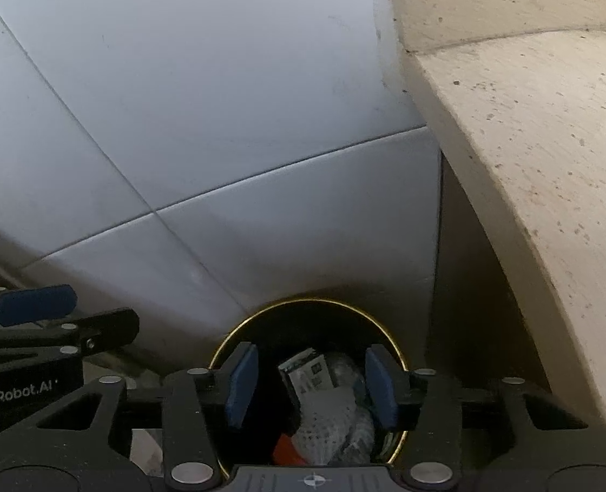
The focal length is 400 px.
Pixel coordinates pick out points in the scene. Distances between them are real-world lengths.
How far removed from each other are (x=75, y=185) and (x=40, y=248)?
94 mm

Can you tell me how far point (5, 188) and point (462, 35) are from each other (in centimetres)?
33.1

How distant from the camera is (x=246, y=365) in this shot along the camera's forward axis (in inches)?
4.51

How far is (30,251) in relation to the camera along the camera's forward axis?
0.309 m

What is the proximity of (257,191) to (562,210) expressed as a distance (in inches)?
8.68

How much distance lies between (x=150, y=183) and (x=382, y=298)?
321mm

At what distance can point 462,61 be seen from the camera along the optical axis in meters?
0.195

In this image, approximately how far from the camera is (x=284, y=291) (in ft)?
1.459

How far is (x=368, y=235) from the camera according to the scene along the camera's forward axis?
1.243 ft

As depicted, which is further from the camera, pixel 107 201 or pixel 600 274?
pixel 107 201

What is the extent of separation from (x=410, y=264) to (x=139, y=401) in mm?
385

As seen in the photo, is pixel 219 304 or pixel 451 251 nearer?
pixel 451 251

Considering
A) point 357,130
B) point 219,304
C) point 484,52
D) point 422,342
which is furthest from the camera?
point 422,342

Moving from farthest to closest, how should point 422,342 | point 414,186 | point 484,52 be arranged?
1. point 422,342
2. point 414,186
3. point 484,52

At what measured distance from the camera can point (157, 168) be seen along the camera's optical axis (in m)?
0.270

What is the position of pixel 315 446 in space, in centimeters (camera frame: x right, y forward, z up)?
(1.4, 44.9, -24.3)

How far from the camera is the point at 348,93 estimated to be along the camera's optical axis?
0.809 feet

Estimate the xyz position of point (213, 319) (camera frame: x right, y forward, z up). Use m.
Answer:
(-0.106, 0.467, -0.086)

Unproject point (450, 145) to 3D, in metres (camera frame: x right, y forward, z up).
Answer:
(0.076, 0.196, 0.053)

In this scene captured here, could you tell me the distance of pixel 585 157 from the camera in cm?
14.5

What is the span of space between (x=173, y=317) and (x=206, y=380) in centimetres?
37.6

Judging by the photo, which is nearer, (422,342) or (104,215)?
(104,215)

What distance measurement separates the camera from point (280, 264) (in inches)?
15.62
